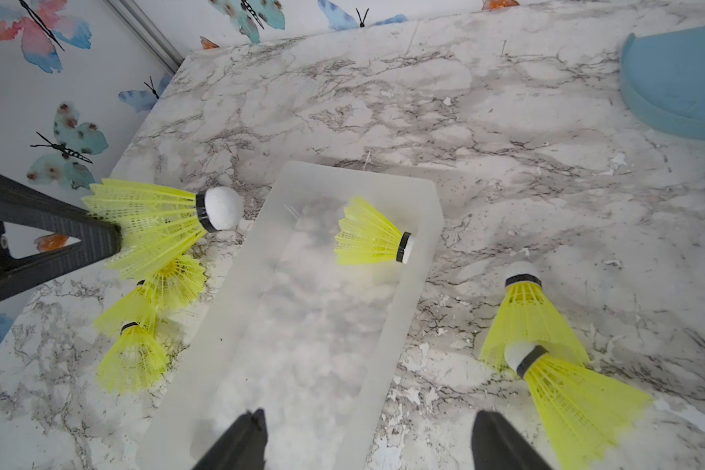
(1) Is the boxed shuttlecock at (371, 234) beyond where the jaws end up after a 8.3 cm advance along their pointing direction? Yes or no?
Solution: Yes
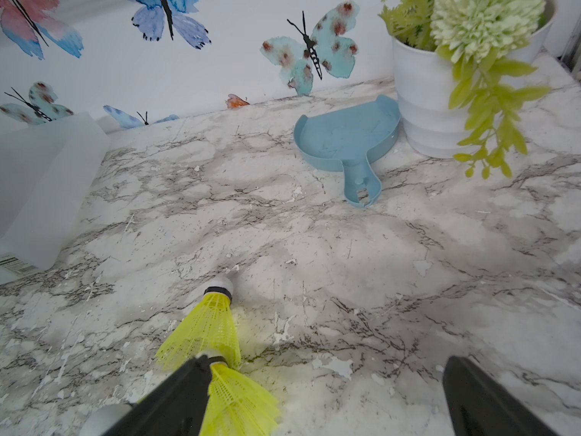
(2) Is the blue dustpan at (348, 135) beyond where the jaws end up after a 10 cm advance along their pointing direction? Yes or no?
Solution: Yes
